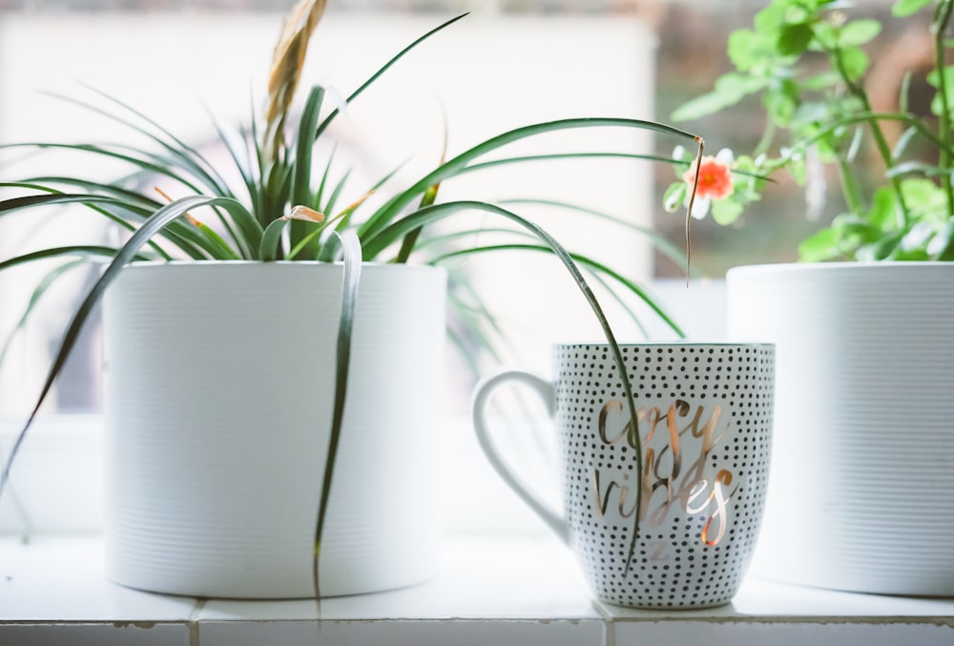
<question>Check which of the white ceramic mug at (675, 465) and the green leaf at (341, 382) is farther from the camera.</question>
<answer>The white ceramic mug.</answer>
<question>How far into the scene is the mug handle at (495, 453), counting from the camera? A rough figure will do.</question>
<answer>61 cm.</answer>
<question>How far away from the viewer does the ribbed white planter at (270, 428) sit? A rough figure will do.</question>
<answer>58 cm.</answer>
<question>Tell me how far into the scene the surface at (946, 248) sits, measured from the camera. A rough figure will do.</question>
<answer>61 cm.</answer>
